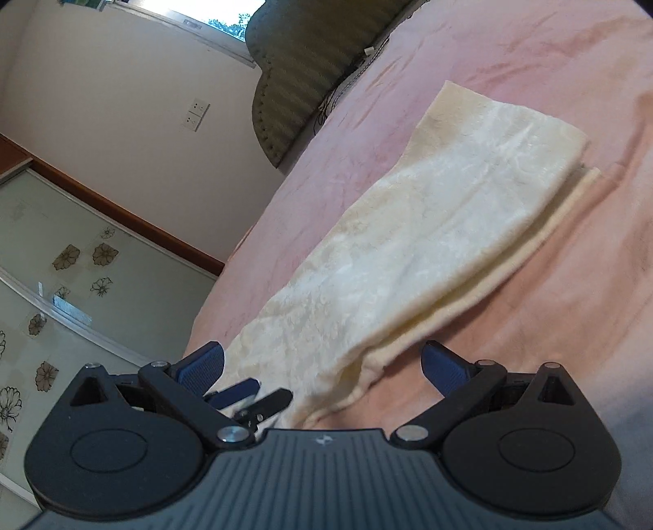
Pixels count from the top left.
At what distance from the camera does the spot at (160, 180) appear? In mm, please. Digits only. 1499
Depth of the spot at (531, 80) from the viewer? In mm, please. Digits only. 144
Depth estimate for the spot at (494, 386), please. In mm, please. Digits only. 73
